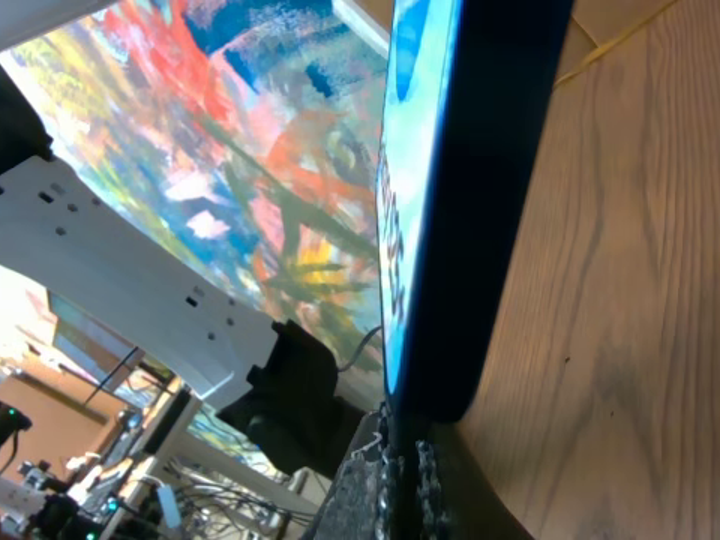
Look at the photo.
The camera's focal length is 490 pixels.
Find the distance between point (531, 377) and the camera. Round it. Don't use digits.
thirty-seven centimetres

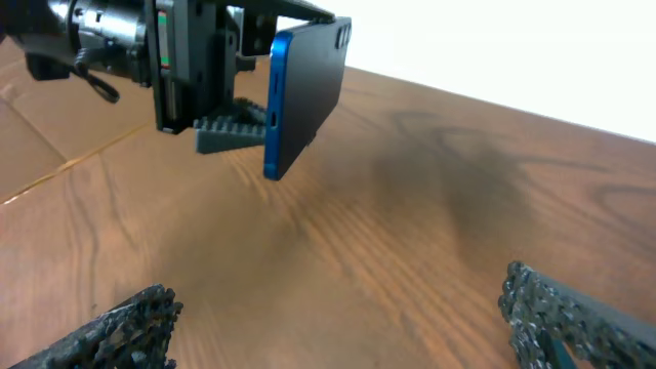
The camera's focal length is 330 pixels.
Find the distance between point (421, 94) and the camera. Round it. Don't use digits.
fifty-seven centimetres

